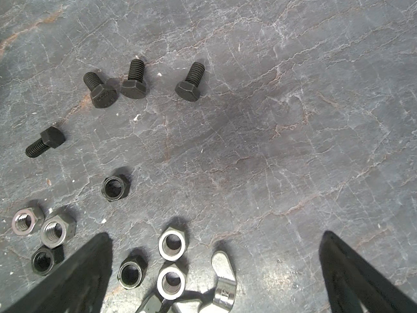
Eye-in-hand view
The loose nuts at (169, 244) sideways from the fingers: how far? 39 millimeters to the left.
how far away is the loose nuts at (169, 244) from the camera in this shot 193 millimeters.
